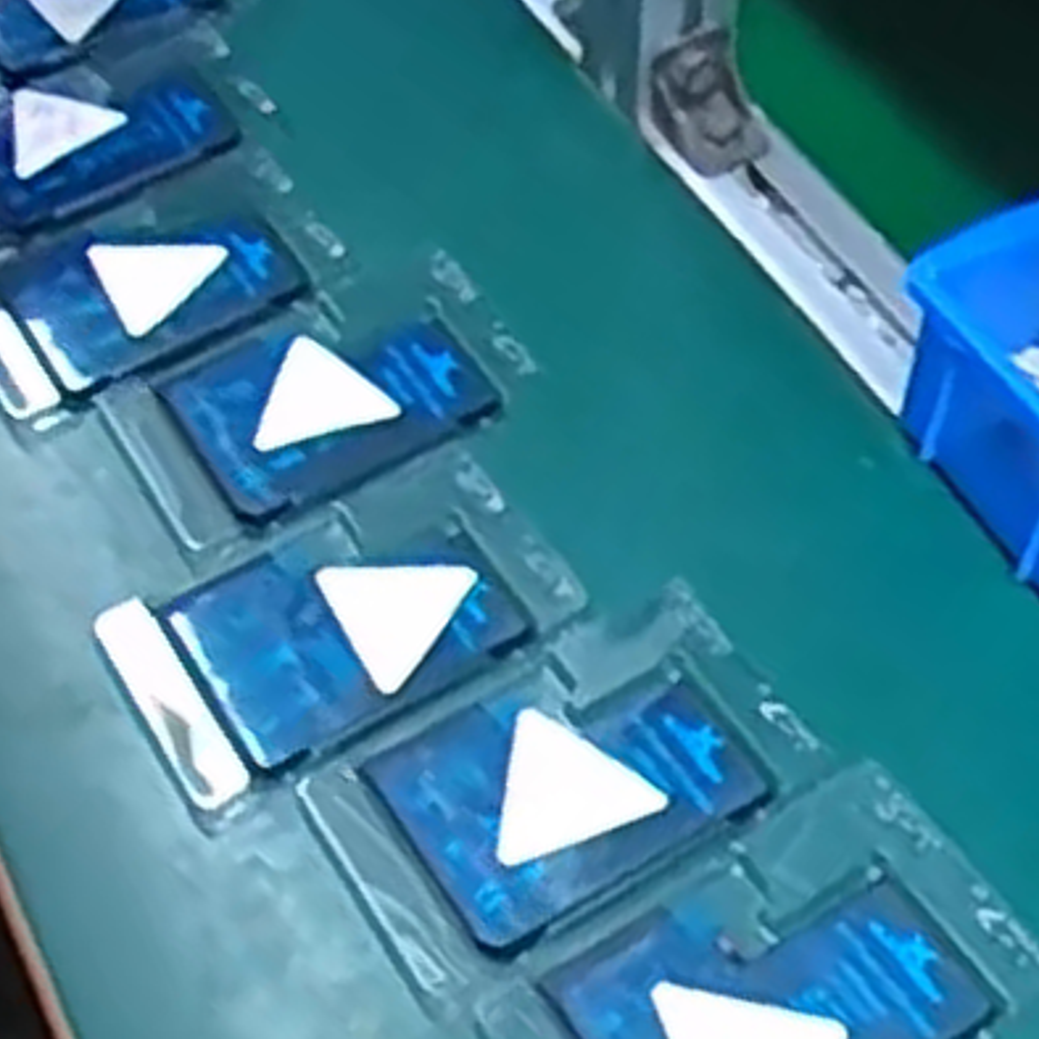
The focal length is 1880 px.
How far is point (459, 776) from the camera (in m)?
0.498
